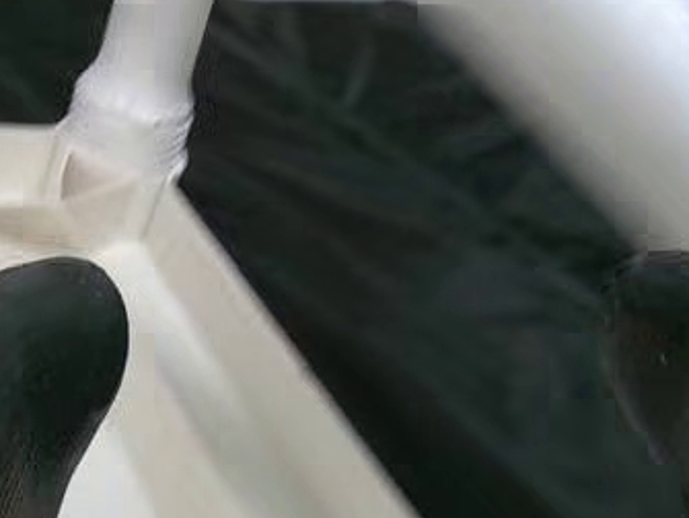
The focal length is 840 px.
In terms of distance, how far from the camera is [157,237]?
1.142 feet

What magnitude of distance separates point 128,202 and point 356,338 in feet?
0.382

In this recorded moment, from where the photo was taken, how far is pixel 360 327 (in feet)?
1.268

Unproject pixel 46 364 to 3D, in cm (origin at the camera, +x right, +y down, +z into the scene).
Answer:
(-2.6, 0.9, 7.4)

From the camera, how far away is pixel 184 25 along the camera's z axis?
0.317m

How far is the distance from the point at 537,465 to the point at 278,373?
0.388 ft

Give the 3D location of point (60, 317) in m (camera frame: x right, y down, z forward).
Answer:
(-0.027, 0.006, 0.081)

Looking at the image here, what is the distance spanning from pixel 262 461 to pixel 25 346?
0.718 ft

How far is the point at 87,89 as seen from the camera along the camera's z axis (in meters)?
0.336

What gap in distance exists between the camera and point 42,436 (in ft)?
0.239

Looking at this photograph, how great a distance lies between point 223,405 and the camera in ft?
0.982

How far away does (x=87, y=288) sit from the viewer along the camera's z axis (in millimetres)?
90

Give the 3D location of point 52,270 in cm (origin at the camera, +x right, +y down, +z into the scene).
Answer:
(-3.1, 0.1, 9.0)

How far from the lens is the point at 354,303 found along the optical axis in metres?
0.402

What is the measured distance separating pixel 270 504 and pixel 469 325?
7.06 inches

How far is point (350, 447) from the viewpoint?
287mm
